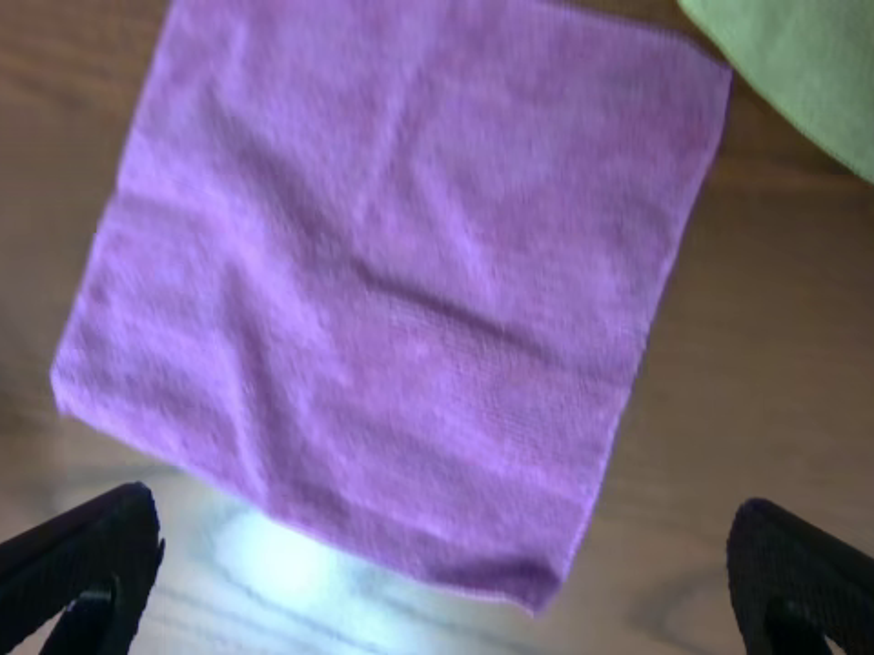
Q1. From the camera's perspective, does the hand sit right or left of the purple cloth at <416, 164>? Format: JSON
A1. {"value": "right"}

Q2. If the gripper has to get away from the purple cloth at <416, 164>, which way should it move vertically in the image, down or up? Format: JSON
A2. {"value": "down"}

